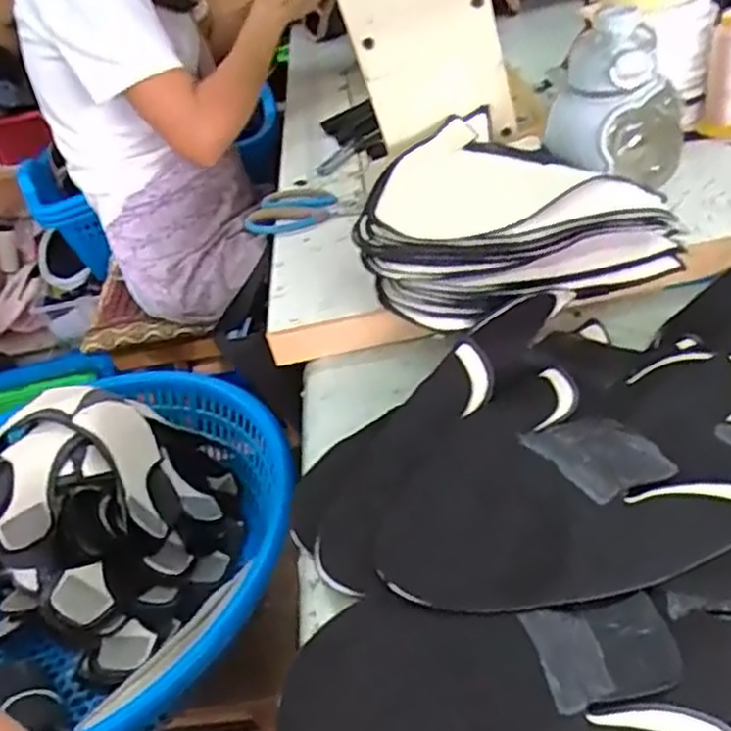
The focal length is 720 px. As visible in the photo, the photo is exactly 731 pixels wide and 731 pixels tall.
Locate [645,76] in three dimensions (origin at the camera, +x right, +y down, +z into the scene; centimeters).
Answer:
(24.0, -24.8, 62.1)

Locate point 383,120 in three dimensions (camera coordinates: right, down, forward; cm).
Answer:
(1.9, -25.6, 75.4)

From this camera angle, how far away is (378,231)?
582 mm

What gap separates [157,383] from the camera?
972mm

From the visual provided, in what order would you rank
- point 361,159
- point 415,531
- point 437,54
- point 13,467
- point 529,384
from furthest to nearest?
1. point 361,159
2. point 13,467
3. point 437,54
4. point 529,384
5. point 415,531

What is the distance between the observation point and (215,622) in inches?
24.77

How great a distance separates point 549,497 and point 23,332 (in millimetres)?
2205

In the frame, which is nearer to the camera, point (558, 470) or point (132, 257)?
point (558, 470)

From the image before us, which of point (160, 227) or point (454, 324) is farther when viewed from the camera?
point (160, 227)

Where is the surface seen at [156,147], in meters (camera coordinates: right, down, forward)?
(-0.319, -0.332, 1.103)

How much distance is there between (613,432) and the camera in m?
0.480

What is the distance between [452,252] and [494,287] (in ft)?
0.142

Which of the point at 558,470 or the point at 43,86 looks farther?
the point at 43,86

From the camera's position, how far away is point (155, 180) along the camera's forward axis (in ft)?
3.592

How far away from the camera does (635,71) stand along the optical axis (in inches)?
24.28

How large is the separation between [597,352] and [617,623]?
270mm

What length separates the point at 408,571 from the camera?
0.415m

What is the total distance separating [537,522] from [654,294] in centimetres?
28.8

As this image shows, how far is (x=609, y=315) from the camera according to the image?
0.617m

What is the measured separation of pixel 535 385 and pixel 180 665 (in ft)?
1.236

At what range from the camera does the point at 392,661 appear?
37.1 centimetres

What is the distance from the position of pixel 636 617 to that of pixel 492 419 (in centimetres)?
18.4

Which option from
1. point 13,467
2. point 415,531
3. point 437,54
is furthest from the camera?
point 13,467
